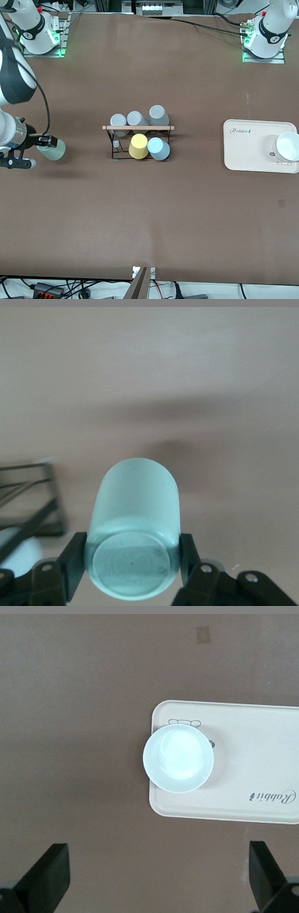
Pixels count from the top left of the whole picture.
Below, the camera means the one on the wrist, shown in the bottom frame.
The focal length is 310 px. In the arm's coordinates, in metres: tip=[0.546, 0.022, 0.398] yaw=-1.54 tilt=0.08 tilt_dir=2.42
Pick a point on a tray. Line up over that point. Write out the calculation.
Tray: pixel (271, 753)
Going straight down, the gripper lands at: (186, 736)
Error right in the image ≈ 0.156 m
Error up in the image ≈ -0.037 m
Image right, in the arm's axes = (cos(yaw), sin(yaw)) = (cos(-1.54), sin(-1.54)) = (0.031, -1.000)
Image up, in the arm's axes = (-sin(yaw), cos(yaw)) = (1.000, 0.031)
Move = error right · image right + error up · image up = 0.156 · (0.031, -1.000) + (-0.037) · (1.000, 0.031) = (-0.032, -0.157) m
New position = tip + move = (0.546, 0.022) + (-0.032, -0.157) = (0.514, -0.135) m
Length of the move = √((-0.032)² + (-0.157)²) = 0.160 m
Lined up before the move (within 0.02 m)? 0.160 ≥ 0.02, so no
